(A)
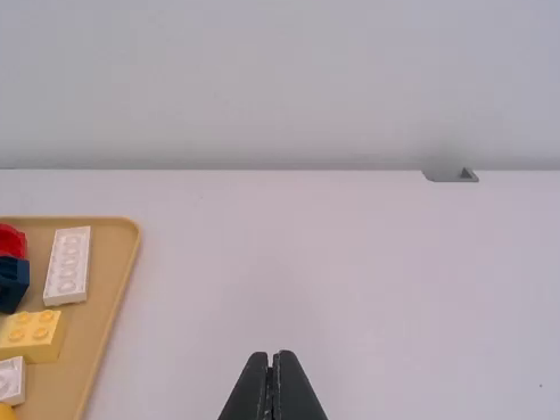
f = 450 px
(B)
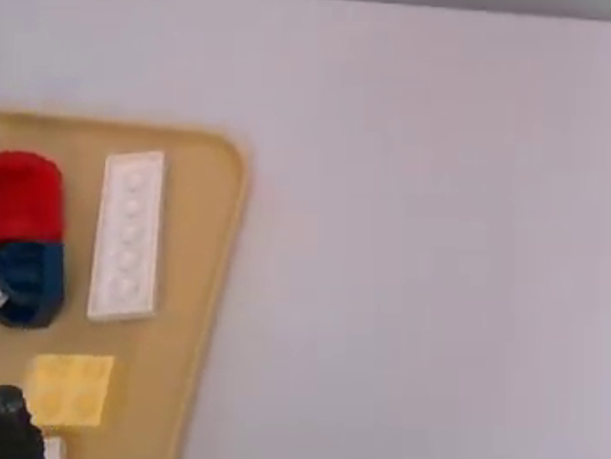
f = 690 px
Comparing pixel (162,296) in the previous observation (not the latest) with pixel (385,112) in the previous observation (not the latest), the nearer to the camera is pixel (162,296) in the previous observation (not the latest).
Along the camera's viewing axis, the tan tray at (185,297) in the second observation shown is fourteen inches out.
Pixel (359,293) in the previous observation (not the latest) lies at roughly fifteen inches from the camera.
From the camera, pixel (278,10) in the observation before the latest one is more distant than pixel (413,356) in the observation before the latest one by seven inches.
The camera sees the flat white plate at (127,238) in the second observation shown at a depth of fifteen inches.
